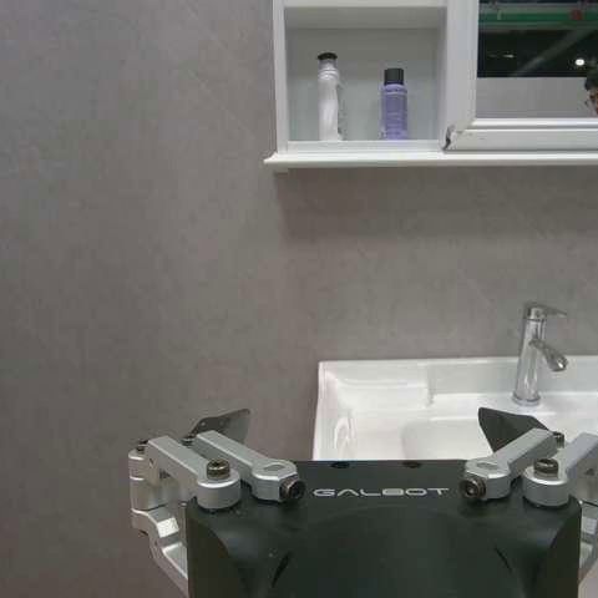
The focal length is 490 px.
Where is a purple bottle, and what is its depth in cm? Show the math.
Position in the image: (394, 92)
Edge pixels: (394, 69), (394, 138)
Apparent span = 138 - 69 = 69 px
Physical span ≈ 11.6 cm
Depth = focal length * physical span / apparent span = 490 * 11.6 / 69 = 82.4 cm
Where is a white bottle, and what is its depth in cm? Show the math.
Position in the image: (330, 111)
Edge pixels: (329, 52), (331, 140)
Apparent span = sqrt((331 - 329)^2 + (140 - 52)^2) = 88 px
Physical span ≈ 14.9 cm
Depth = focal length * physical span / apparent span = 490 * 14.9 / 88 = 83.0 cm
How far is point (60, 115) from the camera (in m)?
0.901
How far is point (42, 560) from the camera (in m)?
1.064
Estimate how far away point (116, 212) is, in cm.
93.3
